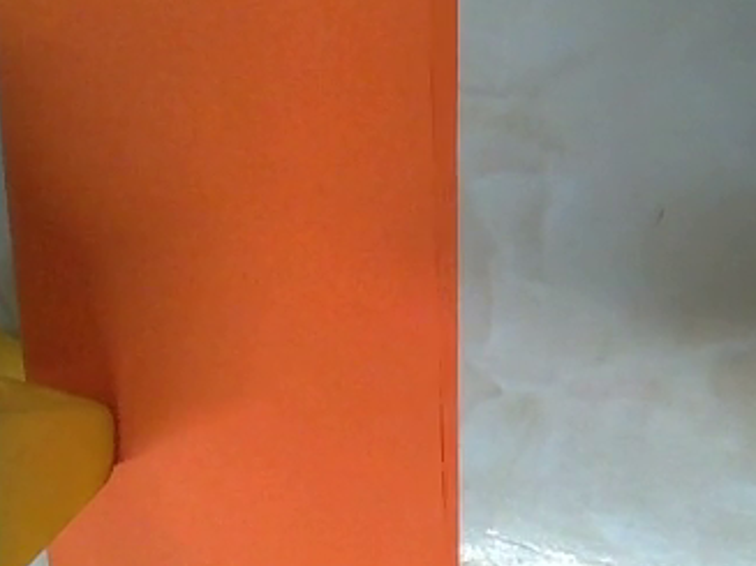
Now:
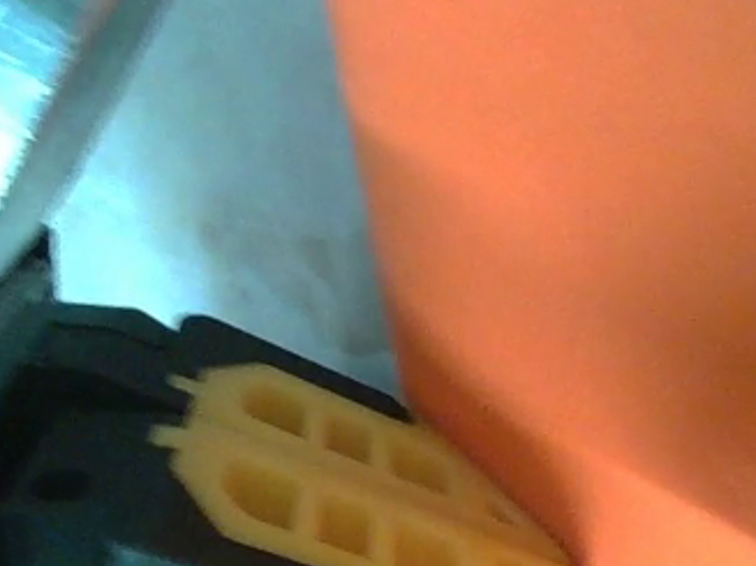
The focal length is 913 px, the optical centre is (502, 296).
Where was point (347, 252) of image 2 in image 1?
[7, 269]
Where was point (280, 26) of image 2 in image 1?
out of view
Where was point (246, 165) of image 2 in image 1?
out of view
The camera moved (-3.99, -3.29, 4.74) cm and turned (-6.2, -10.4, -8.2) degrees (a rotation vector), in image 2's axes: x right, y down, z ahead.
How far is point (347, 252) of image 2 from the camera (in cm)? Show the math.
Same point in image 1: (7, 269)
Lens distortion: small
With the camera's turn undone = (7, 269) rotated by (6.2, 10.4, 8.2) degrees = (214, 120)
Parallax in x = 214 - 347 = -133 px
Pixels from centre = 214 - 502 = -288 px
Depth = (focal length * move right - pixels from centre * move ahead) / parallax = (913 * (-3.99) - (-288) * 4.74) / (-133) = (-3642.87 - (-1365.12)) / (-133) = -2277.75 / (-133) = 17.1 cm
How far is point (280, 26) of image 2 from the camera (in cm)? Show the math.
Same point in image 1: out of view, so can't triangulate
Depth by eye ≈ 16.5 cm
